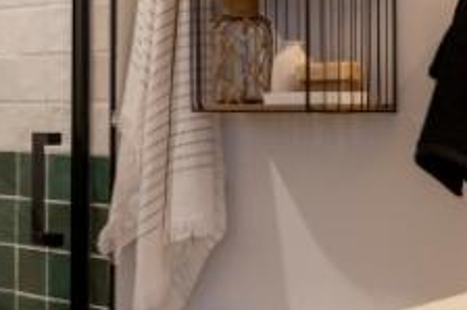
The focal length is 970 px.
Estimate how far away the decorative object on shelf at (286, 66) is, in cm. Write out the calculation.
Edges: (290, 41), (287, 92)
True size ≈ 9.3 cm
Apparent size = √((290 − 287)² + (92 − 41)²) = 51 px
Distance from the camera = focal length × true size ÷ apparent size = 970 × 9.3 ÷ 51 = 176.9 cm
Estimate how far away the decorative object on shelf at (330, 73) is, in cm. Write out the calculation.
Edges: (305, 75), (362, 75)
True size ≈ 10.0 cm
Apparent size = 362 − 305 = 57 px
Distance from the camera = focal length × true size ÷ apparent size = 970 × 10.0 ÷ 57 = 170.2 cm
